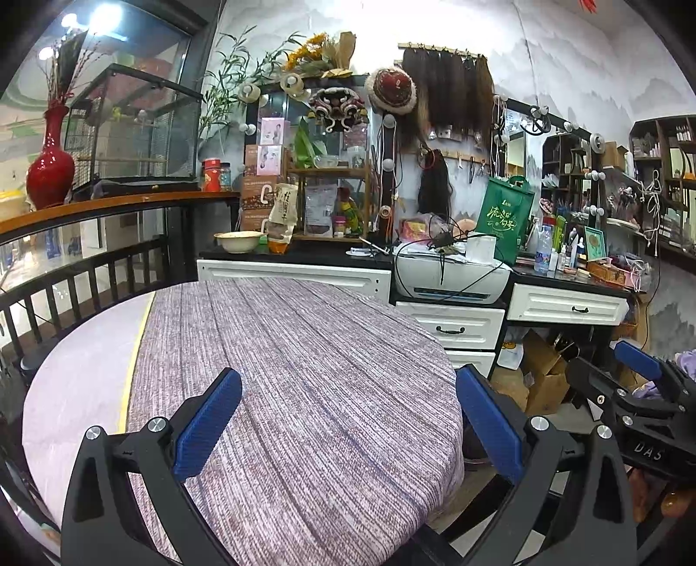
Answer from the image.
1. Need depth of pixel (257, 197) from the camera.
45.6 inches
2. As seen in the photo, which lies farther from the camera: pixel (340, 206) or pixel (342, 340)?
Pixel (340, 206)
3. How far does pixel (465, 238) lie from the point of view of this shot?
35.1 inches
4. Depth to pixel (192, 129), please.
39.5 inches
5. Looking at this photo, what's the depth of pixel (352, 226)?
46.6 inches
